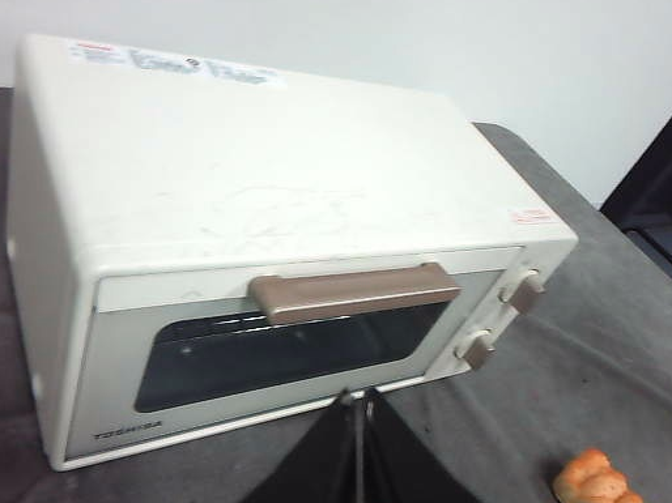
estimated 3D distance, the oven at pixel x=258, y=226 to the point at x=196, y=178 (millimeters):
46
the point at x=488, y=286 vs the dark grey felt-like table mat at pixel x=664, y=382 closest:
point at x=488, y=286
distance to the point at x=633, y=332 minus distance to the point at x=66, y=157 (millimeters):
479
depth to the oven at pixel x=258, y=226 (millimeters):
320
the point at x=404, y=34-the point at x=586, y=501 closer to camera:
point at x=586, y=501
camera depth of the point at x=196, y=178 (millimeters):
332
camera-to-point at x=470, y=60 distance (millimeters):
1019
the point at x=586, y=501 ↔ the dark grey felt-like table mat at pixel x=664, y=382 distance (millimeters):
308
